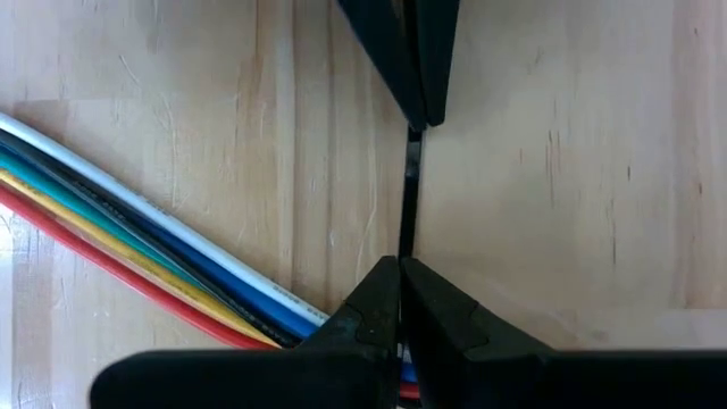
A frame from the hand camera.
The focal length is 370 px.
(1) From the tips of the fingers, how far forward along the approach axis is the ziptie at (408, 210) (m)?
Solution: Approx. 0.010 meters.
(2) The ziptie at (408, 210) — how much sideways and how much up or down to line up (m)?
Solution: 0.003 meters to the right, 0.016 meters up.
